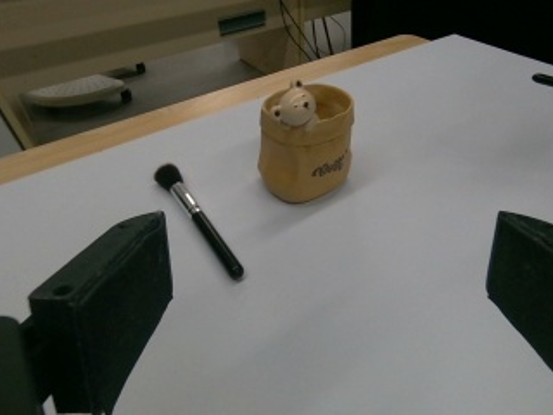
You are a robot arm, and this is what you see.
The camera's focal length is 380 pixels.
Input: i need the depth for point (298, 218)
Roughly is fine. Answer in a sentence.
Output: The distance between the lens and point (298, 218) is 0.32 m.
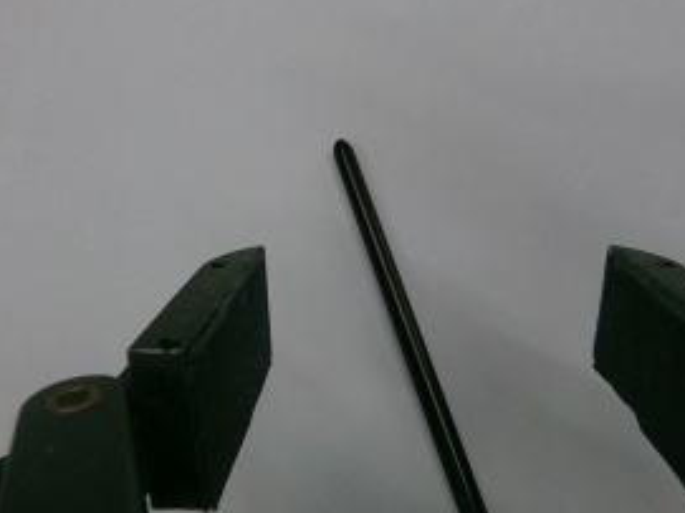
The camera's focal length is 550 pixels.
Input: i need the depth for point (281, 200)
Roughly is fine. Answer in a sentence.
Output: The distance between the lens and point (281, 200) is 0.16 m.
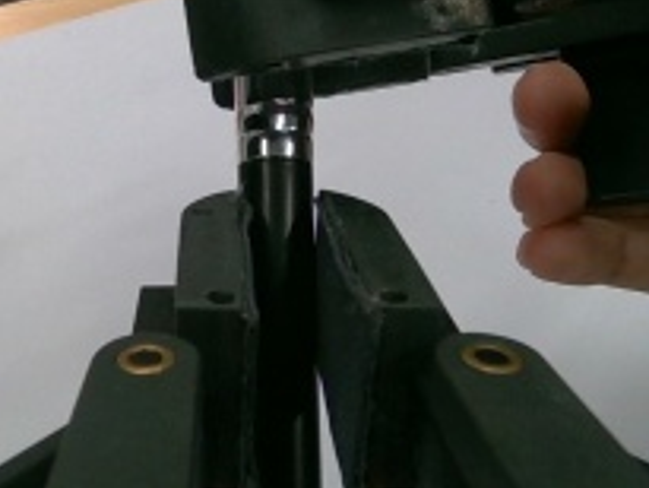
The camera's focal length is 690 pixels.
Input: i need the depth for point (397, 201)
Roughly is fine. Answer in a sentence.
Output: The distance between the lens and point (397, 201) is 0.35 m.
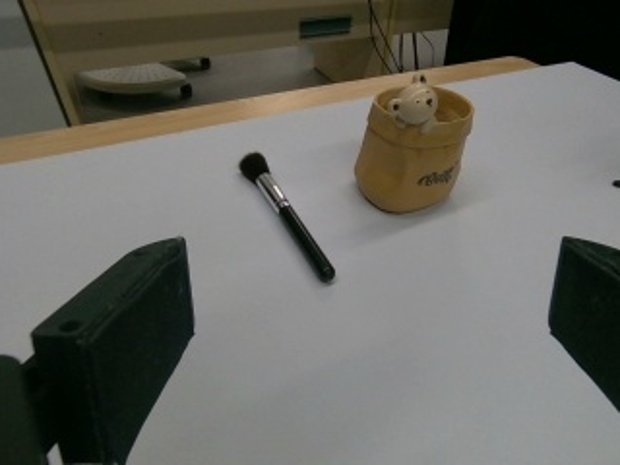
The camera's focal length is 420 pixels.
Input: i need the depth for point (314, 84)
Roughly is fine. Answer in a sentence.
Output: The distance between the lens and point (314, 84) is 2.06 m.
